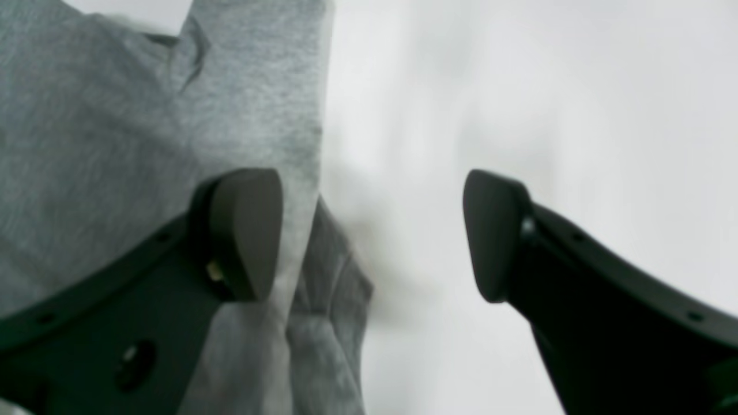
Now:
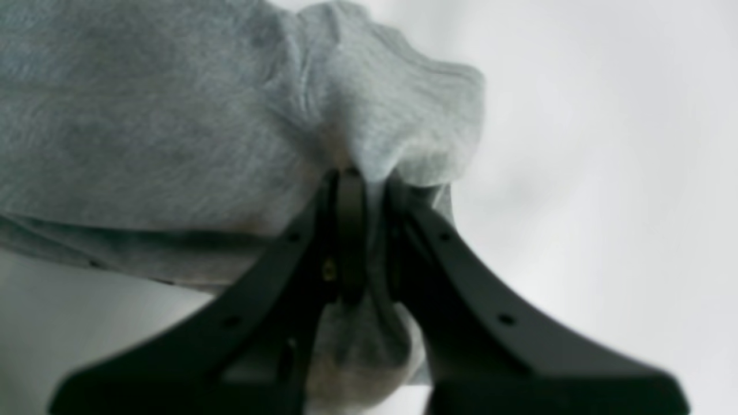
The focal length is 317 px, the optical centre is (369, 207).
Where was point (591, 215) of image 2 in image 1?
[489, 134]
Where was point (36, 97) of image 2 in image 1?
out of view
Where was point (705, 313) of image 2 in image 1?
[666, 189]
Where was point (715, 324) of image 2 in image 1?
[684, 197]
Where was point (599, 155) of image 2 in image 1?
[475, 77]
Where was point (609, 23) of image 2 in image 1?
out of view
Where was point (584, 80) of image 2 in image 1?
[432, 18]
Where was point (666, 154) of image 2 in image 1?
[545, 50]
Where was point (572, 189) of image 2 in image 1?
[459, 117]
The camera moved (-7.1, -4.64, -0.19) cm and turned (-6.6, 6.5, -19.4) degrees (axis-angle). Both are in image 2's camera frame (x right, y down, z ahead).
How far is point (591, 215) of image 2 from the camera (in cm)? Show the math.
Same point in image 1: (489, 134)
Lens distortion: small
Without the rotation = (489, 134) rotated by (6.6, -6.5, 19.4) degrees = (475, 137)
Parallax in x = 475 − 591 = -116 px
Pixels from centre = 475 − 369 = 106 px
Depth = (focal length × move right − pixels from centre × move ahead) / parallax = (317 × (-7.1) − 106 × (-0.19)) / (-116) = (-2250.7 − (-20.14)) / (-116) = -2230.56 / (-116) = 19.2 cm
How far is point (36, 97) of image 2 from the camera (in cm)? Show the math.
Same point in image 1: out of view, so can't triangulate
Depth ≈ 13.1 cm
